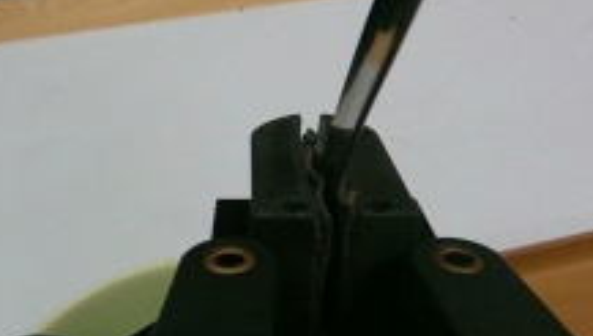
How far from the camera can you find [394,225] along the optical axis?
0.080 metres

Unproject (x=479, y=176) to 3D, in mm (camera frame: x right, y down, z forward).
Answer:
(90, 4, 301)

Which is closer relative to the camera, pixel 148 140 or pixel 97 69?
pixel 148 140

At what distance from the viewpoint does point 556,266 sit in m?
0.260

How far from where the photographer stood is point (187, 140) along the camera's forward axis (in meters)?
0.312

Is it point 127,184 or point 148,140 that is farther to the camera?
point 148,140

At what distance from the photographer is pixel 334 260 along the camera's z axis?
0.278 feet

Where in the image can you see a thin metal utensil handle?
(386, 25)

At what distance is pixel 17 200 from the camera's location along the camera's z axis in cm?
28.2

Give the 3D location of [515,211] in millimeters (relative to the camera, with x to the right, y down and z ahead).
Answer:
(102, 20, 286)

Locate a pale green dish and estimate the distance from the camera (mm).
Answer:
(86, 318), 173 mm

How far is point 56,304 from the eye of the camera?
0.245 metres

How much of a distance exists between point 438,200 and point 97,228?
0.531 ft

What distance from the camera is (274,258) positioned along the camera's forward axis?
74mm

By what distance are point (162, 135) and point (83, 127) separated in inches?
1.78

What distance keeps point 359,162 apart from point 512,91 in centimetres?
27.8

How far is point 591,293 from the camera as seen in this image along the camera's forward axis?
25.3 cm

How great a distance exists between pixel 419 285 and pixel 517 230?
22.4 cm

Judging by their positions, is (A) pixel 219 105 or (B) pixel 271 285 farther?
(A) pixel 219 105
